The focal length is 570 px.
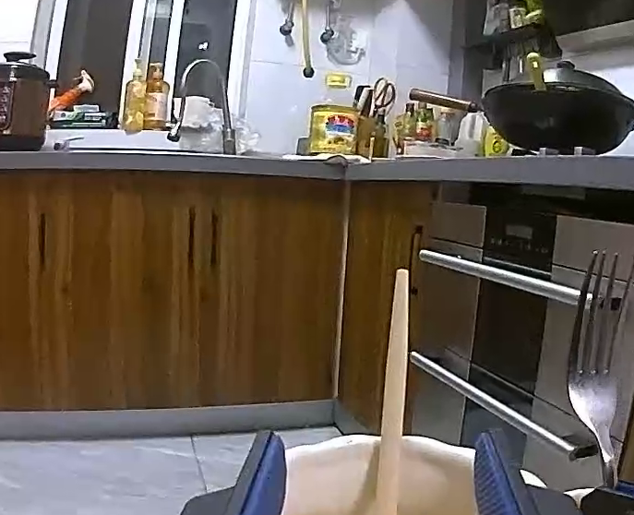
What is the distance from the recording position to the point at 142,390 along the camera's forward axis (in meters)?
1.504

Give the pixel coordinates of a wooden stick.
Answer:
(394,425)

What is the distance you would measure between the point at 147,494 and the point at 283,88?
149.0 cm

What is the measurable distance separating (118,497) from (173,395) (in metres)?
0.374

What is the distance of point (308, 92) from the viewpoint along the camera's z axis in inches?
82.98

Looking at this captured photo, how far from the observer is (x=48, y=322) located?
1.398m

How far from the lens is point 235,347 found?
157.5 centimetres

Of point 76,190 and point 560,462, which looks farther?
point 76,190

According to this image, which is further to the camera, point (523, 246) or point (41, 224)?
point (41, 224)

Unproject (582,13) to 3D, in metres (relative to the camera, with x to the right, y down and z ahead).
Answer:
(0.694, -0.679, 1.319)

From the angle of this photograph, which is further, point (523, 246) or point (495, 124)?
point (495, 124)

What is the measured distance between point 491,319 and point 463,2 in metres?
1.445

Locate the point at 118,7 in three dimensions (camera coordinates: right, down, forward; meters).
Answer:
(-0.786, -0.979, 1.980)

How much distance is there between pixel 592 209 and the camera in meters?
0.751

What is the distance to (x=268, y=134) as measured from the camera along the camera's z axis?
208.4 centimetres

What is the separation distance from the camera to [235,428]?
1.601 meters

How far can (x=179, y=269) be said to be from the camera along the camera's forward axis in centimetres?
149.6

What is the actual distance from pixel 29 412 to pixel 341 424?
0.920 m
